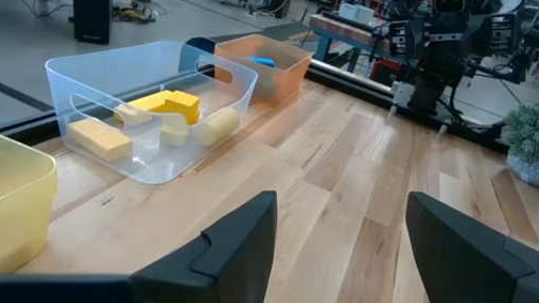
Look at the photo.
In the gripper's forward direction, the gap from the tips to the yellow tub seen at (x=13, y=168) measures 11.8 centimeters.
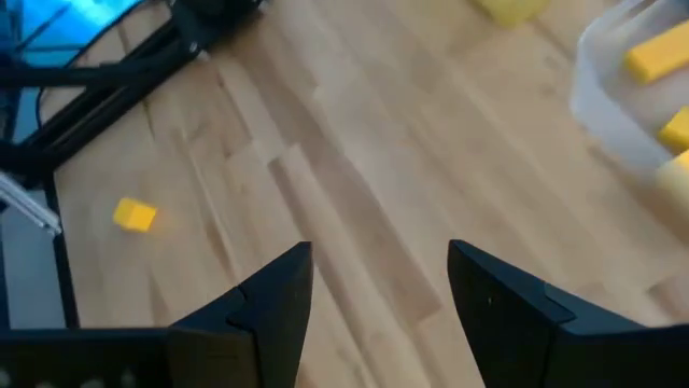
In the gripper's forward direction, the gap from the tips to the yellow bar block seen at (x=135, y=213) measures 28.8 centimeters.
